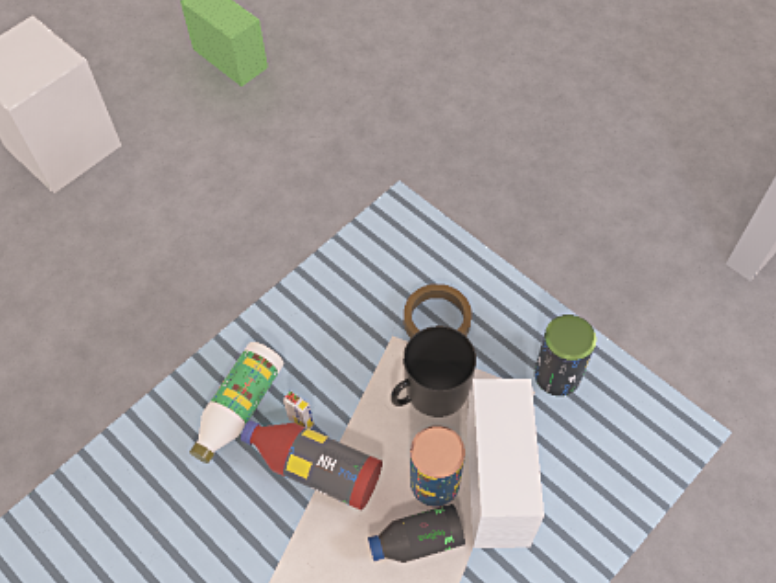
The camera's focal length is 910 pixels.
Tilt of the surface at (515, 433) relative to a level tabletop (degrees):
0
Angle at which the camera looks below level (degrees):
60
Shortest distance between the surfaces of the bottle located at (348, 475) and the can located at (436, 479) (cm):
3.7
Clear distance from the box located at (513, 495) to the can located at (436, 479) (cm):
1.3
